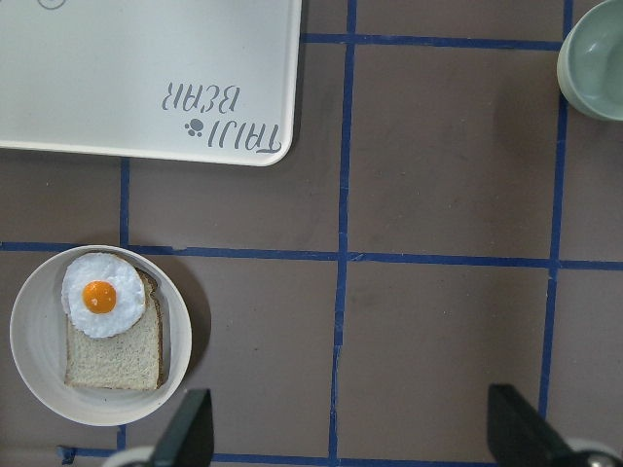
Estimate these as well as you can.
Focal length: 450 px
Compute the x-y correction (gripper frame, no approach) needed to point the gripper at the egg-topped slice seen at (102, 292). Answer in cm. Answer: 23.9 to the left; 3.4 down
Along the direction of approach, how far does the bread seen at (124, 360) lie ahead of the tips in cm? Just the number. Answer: 33.2
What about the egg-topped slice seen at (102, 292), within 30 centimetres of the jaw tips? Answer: No
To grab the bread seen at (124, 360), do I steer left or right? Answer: left
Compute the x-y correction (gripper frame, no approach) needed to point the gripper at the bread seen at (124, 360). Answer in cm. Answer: 22.4 to the left; 11.4 down
